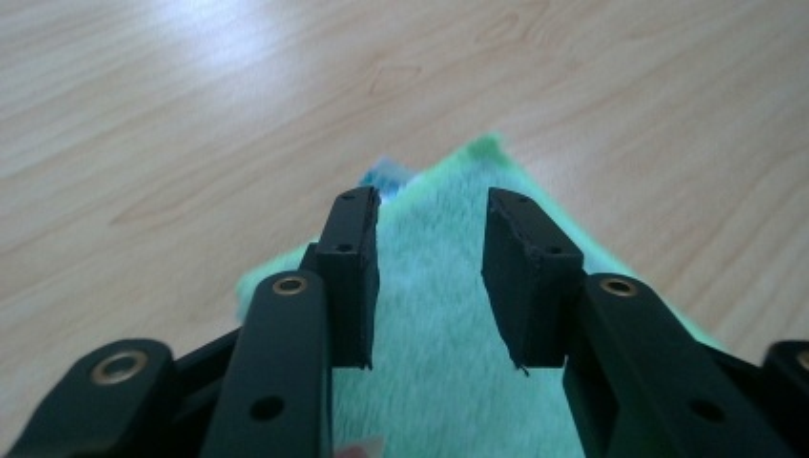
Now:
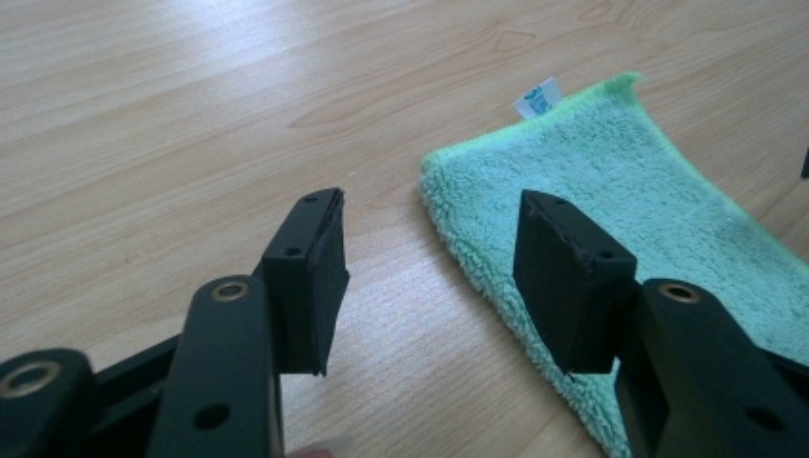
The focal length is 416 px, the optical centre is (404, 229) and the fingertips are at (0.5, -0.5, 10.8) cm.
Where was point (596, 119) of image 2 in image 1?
[463, 191]
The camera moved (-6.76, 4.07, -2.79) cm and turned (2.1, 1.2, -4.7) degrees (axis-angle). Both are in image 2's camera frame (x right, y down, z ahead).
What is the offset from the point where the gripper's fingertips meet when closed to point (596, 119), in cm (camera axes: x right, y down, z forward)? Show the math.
Same point in image 1: (463, 191)
Lens distortion: small
Corrected for the turn = (463, 191) rotated by (-2.1, -1.2, 4.7) degrees = (456, 211)
Shift in x = 456 − 596 = -140 px
Pixels from centre = 456 − 404 = 52 px
Depth = (focal length × move right − pixels from centre × move ahead) / shift = (416 × (-6.76) − 52 × (-2.79)) / (-140) = (-2812.16 − (-145.08)) / (-140) = -2667.08 / (-140) = 19.1 cm
Right of the camera = (x − centre x) × depth / focal length = (596 − 404) × 19.1 / 416 = 8.8 cm
Down from the camera = (y − centre y) × depth / focal length = (119 − 229) × 19.1 / 416 = -5.1 cm
From the fingertips = (right, down, depth) − fingertips = (8.8, -5.1, 19.1) − (0.5, -0.5, 10.8) = (8.3, -4.6, 8.3) cm
Between the fingers? no
